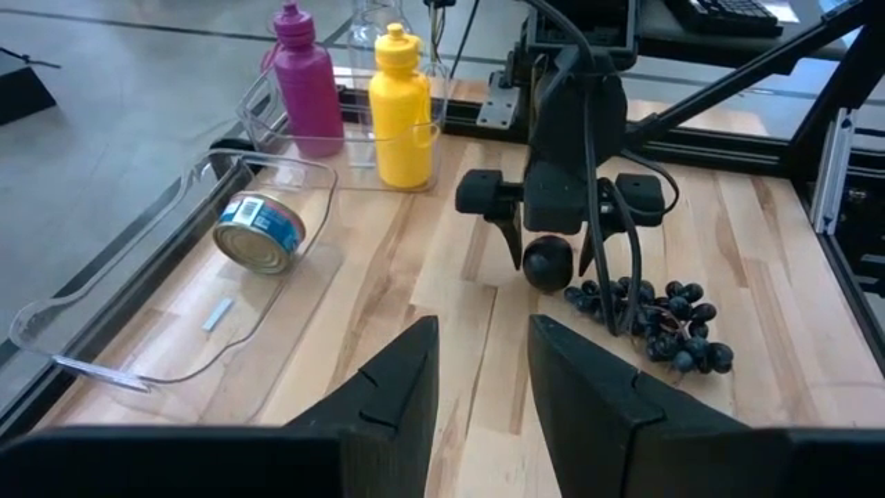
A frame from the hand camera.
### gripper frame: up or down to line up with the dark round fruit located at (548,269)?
Down.

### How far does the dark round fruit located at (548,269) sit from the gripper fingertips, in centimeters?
Roughly 35.2 centimeters.

